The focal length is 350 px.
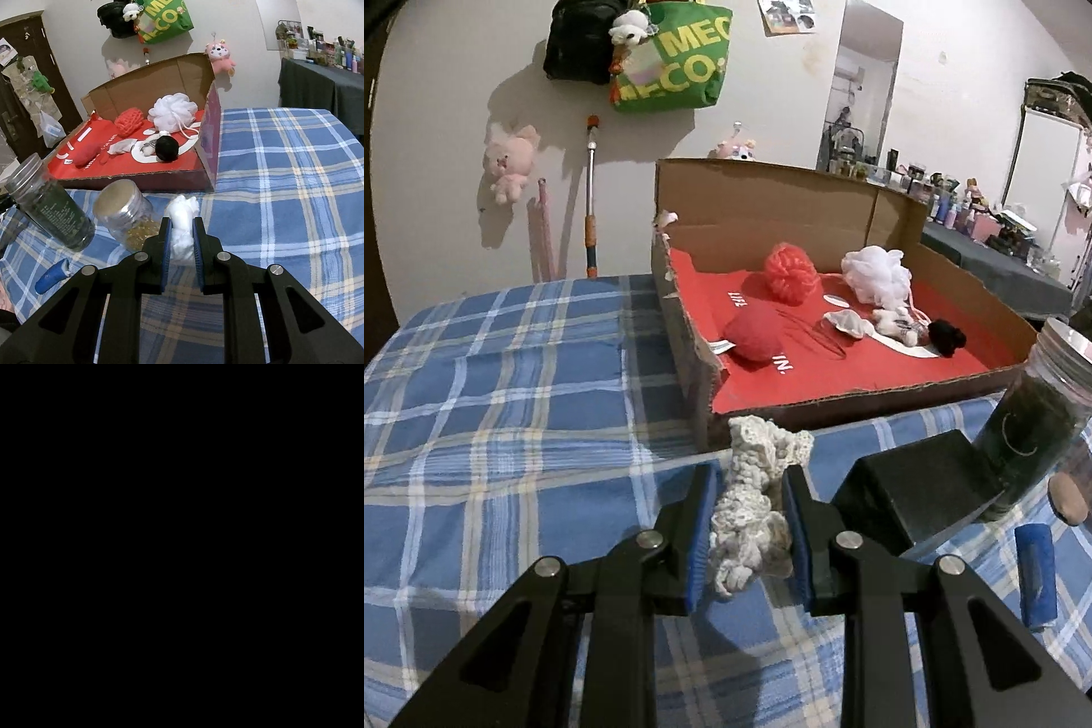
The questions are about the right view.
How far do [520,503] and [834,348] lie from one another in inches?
10.39

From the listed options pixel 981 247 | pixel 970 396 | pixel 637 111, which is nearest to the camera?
pixel 970 396

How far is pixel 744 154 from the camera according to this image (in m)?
0.99

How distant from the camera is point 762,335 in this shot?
253mm

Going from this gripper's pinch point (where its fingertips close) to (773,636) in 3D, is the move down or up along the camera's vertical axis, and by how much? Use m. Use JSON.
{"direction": "down", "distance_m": 0.072}

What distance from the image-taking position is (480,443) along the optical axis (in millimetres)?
172

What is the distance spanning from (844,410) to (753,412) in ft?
0.20

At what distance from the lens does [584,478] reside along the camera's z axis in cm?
16.7

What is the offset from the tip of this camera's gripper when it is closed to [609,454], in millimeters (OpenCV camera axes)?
(-75, 6, 55)

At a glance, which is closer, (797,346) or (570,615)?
(570,615)

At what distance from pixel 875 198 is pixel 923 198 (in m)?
0.99

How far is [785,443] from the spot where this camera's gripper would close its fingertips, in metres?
0.02

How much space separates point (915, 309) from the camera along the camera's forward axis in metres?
0.38

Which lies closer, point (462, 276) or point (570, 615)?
point (570, 615)

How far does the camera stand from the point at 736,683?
0.09 meters

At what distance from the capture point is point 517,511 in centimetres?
14.5

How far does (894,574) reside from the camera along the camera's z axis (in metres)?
0.06

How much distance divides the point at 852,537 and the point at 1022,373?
0.518ft

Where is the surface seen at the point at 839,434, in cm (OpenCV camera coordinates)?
(6.8, 4.3, 20.0)

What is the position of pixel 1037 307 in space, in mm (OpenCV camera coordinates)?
(1263, -266, 974)

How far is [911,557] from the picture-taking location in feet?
0.34

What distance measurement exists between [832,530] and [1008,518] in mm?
192

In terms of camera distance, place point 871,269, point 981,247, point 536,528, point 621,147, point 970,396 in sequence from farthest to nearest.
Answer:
point 981,247
point 621,147
point 871,269
point 970,396
point 536,528

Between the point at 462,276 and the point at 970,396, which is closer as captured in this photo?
the point at 970,396

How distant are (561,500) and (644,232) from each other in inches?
45.20

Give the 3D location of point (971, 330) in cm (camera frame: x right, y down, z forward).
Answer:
(29.3, -4.6, 34.0)

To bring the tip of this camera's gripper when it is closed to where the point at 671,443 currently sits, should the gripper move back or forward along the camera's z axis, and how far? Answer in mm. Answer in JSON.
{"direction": "forward", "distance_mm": 68}
